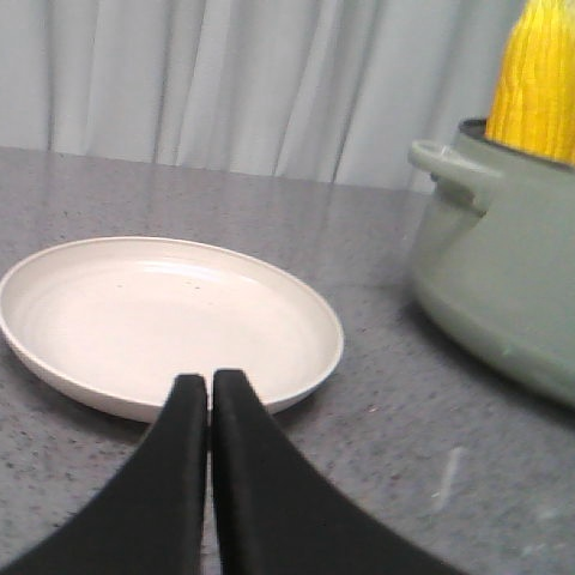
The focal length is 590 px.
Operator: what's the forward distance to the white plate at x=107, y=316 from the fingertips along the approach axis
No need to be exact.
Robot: Looks like 21cm.
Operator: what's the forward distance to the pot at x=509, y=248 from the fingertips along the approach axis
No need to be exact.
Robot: Looks like 21cm.
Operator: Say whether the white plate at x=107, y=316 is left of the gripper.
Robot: yes
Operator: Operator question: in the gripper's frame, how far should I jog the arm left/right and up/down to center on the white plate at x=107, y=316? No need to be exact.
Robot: You'd move 5cm left and 8cm down.
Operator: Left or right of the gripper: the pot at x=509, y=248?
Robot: Right, that's it.
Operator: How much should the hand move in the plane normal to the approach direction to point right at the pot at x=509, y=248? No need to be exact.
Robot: Shift 18cm right and 4cm down.
